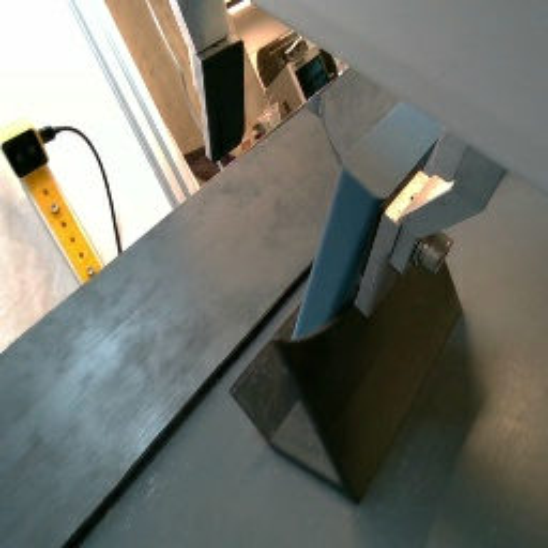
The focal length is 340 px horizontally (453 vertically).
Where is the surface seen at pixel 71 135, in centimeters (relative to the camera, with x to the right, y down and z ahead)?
(-30.5, -16.4, 51.6)

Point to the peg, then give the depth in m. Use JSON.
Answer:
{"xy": [349, 240], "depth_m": 0.133}

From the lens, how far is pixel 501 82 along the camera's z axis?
50 millimetres

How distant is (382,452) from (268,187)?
389 millimetres

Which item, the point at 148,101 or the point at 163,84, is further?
the point at 163,84

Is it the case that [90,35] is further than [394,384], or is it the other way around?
[90,35]

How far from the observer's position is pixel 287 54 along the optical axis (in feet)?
9.79

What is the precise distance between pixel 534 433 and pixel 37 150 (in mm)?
548

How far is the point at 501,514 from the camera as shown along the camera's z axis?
0.12 meters

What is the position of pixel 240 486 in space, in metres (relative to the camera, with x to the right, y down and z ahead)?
(-0.018, 0.105, 0.221)

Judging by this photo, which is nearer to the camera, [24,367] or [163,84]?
[24,367]

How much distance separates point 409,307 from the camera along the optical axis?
0.19 metres

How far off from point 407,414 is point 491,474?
0.05 metres

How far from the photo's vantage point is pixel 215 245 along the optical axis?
0.46 metres

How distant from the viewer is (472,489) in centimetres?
13.4

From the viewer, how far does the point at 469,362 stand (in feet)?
0.59

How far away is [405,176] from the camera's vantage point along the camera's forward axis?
0.367ft

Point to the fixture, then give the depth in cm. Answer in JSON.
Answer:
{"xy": [382, 397], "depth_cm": 17.2}

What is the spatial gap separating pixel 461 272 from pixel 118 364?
13.39 inches
